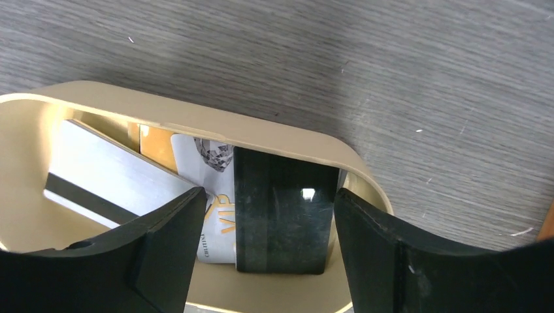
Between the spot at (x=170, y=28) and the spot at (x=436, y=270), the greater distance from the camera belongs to the spot at (x=170, y=28).
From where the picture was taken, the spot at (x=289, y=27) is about 13cm away.
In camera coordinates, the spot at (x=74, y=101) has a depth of 11cm.
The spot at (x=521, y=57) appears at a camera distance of 13cm.
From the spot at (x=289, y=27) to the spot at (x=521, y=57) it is 11cm.
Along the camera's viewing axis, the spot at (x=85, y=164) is 15cm out.
